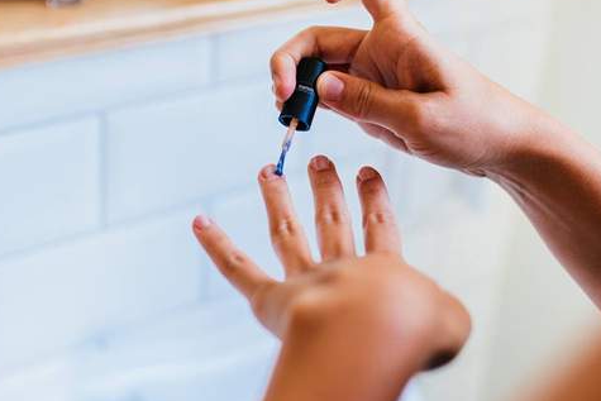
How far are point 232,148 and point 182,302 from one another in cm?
18

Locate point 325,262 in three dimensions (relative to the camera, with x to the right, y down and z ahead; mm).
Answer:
(14, 34, 549)

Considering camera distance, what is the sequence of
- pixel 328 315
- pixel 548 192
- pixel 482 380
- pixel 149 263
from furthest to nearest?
pixel 482 380
pixel 149 263
pixel 548 192
pixel 328 315

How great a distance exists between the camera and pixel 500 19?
47.2 inches

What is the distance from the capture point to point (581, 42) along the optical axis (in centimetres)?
128

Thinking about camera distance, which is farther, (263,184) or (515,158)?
(515,158)

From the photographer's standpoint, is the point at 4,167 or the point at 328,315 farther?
the point at 4,167

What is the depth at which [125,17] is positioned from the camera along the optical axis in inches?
34.4

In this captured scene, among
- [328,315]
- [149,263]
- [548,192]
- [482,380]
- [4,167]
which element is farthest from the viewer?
[482,380]

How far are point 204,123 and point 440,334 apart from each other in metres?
0.54

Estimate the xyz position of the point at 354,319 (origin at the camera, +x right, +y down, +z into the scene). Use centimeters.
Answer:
(3, 6, 49)

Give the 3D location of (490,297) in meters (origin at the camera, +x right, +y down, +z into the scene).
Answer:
(0.27, 0.14, 1.45)

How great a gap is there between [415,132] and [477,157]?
5cm

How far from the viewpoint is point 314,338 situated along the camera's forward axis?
0.49 metres

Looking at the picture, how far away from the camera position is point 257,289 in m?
0.56

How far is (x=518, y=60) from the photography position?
1255mm

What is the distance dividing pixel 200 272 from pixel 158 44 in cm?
28

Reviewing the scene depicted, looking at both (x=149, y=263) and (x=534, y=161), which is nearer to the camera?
(x=534, y=161)

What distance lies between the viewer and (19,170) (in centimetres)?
89

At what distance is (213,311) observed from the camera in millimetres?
1125

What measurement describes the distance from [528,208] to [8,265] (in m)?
0.48

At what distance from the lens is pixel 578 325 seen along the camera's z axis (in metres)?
1.37

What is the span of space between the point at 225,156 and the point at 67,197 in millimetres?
178
